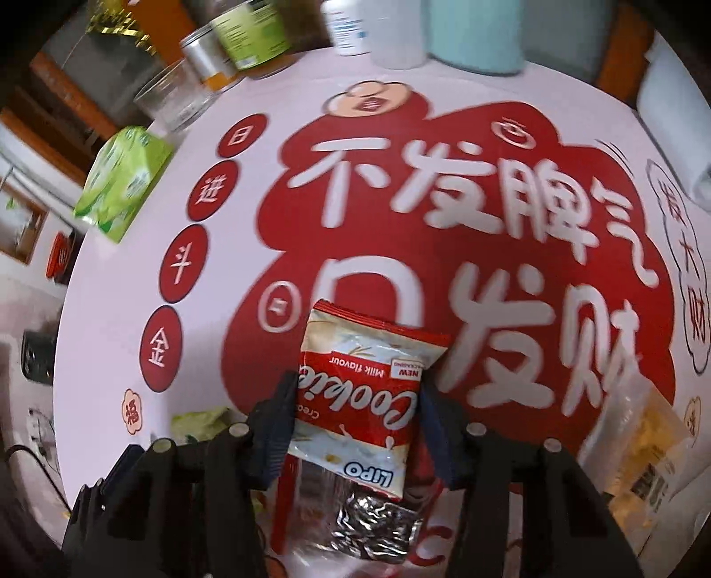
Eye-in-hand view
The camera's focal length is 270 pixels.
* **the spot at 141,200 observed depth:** 0.208 metres.
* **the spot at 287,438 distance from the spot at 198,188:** 0.211 metres.
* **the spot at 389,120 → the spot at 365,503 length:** 0.248 metres.
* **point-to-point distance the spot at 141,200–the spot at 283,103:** 0.180 metres.
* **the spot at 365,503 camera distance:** 0.110 metres.
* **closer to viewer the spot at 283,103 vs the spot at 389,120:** The spot at 389,120.
